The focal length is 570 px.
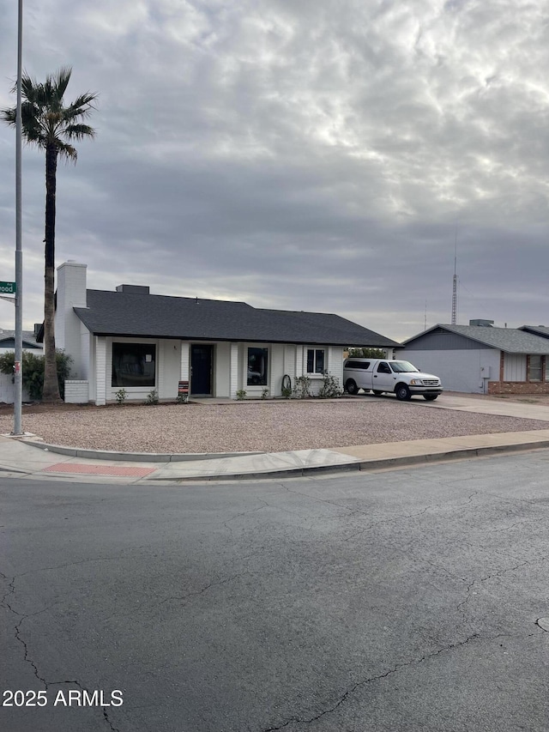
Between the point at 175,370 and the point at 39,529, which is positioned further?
the point at 175,370

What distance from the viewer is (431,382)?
87.7 feet

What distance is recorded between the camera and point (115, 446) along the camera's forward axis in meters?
12.3

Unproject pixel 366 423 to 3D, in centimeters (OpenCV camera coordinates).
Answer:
(279, 174, 1733)

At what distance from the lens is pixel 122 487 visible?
29.7ft

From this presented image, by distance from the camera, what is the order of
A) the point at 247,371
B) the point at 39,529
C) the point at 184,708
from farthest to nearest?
the point at 247,371 > the point at 39,529 > the point at 184,708

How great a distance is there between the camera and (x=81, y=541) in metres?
6.07

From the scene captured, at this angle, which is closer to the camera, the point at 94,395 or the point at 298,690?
the point at 298,690

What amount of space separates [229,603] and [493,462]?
896cm

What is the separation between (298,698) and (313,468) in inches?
285

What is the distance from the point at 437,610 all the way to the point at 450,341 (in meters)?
35.5

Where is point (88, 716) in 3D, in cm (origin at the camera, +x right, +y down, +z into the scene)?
(-101, 191, 312)

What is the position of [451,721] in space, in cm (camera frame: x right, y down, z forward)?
(97, 194, 313)

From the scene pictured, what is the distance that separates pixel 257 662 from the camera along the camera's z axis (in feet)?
12.1

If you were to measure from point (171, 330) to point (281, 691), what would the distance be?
67.9 feet

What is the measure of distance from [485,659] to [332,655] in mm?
1008

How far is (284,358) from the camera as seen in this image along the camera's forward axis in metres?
26.9

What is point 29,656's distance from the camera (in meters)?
3.70

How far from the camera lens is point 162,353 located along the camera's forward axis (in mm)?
23812

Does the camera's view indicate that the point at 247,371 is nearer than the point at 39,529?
No

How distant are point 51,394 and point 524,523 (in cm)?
1888

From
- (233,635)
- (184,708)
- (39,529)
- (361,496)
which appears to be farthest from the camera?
(361,496)

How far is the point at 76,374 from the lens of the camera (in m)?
24.0
